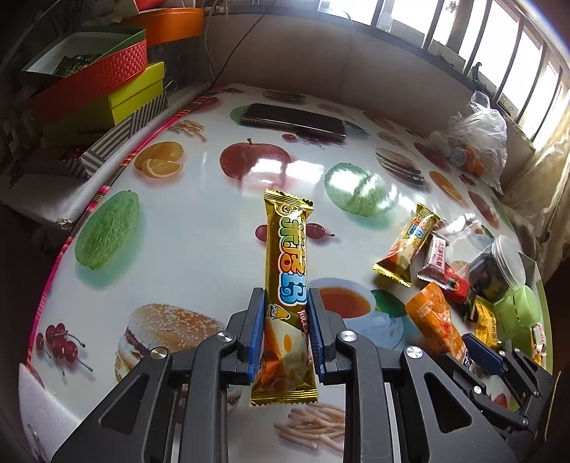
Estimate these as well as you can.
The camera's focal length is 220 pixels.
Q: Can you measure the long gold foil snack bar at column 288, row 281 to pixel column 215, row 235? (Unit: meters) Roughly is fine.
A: 0.09
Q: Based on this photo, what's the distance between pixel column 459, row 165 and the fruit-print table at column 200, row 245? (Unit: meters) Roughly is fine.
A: 0.56
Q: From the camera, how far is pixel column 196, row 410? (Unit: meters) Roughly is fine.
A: 0.04
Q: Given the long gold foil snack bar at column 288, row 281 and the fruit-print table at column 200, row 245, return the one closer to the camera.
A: long gold foil snack bar
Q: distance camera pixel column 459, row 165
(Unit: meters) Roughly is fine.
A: 0.37
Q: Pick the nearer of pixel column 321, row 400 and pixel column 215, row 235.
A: pixel column 321, row 400
